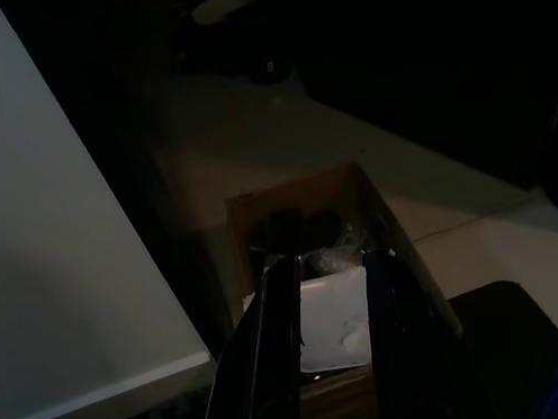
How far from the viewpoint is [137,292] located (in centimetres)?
65.8

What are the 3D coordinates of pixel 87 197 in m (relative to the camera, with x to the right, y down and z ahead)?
(-0.221, -0.014, 0.532)

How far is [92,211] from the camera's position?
0.546 metres

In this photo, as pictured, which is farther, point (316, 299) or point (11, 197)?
point (316, 299)

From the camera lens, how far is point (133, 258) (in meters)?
0.613

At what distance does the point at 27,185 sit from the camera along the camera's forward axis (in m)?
0.500

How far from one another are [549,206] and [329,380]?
67.0 centimetres

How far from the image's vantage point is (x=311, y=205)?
3.300 ft

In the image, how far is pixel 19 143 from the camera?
1.526 ft

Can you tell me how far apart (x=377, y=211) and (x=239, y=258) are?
0.935 ft

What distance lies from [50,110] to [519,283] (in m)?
0.838

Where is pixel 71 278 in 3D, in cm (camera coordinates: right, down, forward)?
(-26.9, 8.9, 60.6)

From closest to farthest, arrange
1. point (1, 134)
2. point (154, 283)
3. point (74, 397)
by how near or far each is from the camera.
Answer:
point (1, 134), point (154, 283), point (74, 397)

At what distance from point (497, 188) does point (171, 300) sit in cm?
78.1

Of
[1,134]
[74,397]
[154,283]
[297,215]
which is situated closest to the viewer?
[1,134]

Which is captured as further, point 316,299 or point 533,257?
point 533,257

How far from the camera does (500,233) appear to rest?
95.5cm

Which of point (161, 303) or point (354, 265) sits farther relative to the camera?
point (354, 265)

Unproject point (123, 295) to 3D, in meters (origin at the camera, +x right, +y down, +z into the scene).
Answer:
(-0.219, 0.120, 0.654)

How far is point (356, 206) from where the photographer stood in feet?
3.326

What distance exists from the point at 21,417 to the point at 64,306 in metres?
0.274

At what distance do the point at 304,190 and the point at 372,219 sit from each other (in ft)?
0.515

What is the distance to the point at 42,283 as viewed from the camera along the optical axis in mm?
596
